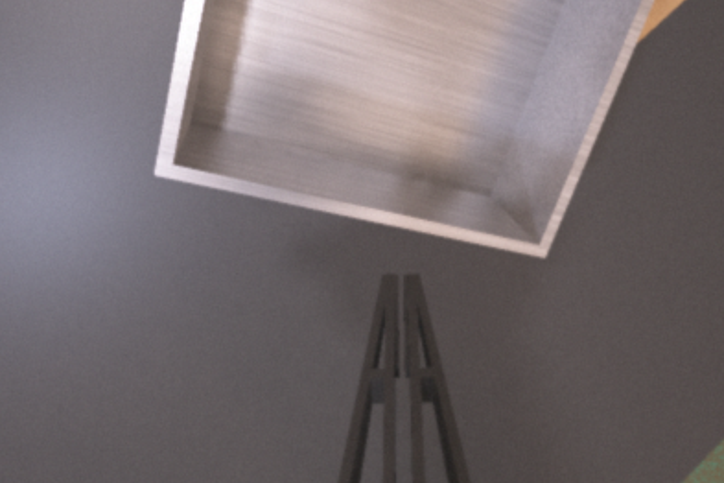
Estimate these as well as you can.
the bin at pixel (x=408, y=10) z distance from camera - 282 mm
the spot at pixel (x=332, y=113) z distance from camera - 293 mm
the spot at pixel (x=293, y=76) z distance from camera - 282 mm
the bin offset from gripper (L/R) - right 5 mm
